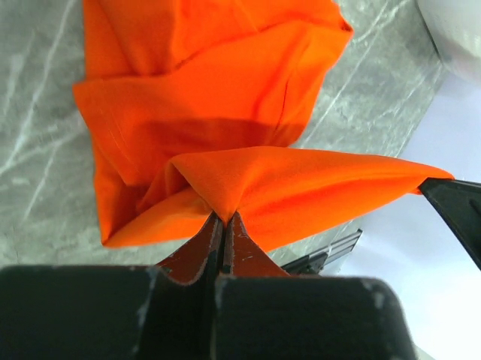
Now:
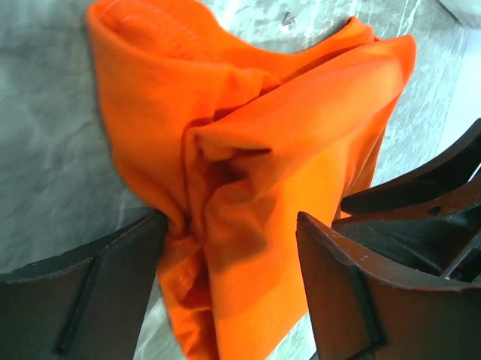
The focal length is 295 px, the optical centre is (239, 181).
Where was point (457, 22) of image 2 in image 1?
[436, 53]
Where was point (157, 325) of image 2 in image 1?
[77, 132]
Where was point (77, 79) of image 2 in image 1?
out of view
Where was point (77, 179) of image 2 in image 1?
out of view
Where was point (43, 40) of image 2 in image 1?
out of view
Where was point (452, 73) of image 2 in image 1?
[421, 101]
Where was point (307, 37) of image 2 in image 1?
out of view
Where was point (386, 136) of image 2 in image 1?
[342, 114]
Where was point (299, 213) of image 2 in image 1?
moved
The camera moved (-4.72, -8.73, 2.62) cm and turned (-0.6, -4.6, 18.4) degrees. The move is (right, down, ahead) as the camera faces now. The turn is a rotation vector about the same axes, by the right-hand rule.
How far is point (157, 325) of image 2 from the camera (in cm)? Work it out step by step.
Match in image 1: (77, 132)
Lens distortion: small
With the camera's turn undone = (77, 132) rotated by (0.6, 4.6, -18.4) degrees = (99, 179)
Disparity in y = 179 - 325 = -146 px
Pixels from centre = 179 - 181 = -2 px
Depth = (focal length * move down - pixels from centre * move ahead) / disparity = (295 * (-8.73) - (-2) * 2.62) / (-146) = (-2575.35 - (-5.24)) / (-146) = -2570.11 / (-146) = 17.6 cm
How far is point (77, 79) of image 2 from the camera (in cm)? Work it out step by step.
Match in image 1: out of view, so can't triangulate
Depth ≈ 10.7 cm
